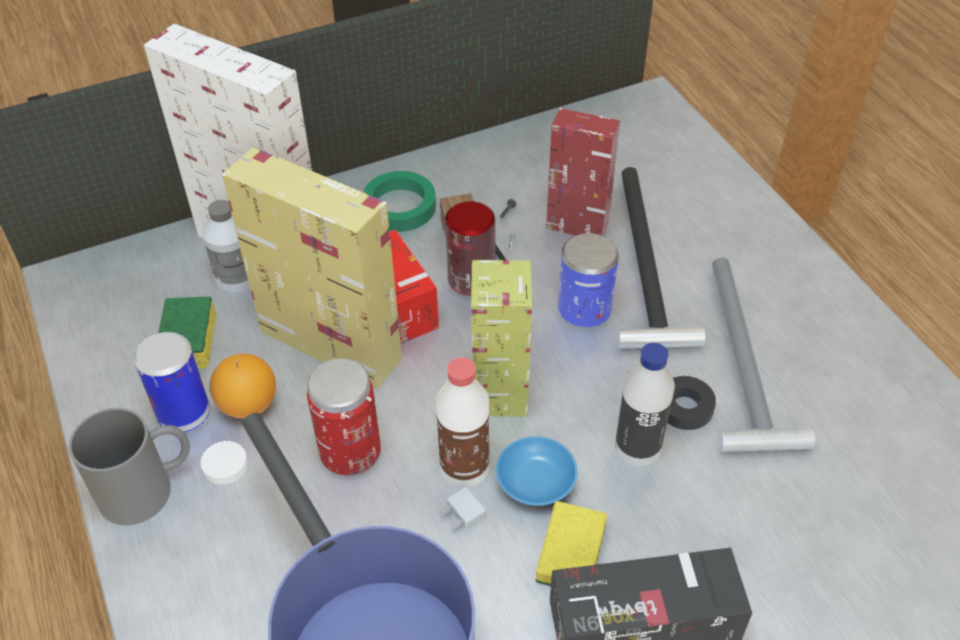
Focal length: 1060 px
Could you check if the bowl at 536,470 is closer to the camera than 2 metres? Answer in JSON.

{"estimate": true}

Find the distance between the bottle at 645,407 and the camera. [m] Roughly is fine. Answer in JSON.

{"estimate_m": 1.2}

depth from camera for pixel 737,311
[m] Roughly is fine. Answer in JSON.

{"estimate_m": 1.4}

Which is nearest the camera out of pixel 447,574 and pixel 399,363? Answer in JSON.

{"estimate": "pixel 447,574"}

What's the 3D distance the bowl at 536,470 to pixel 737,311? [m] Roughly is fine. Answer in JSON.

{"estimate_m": 0.4}

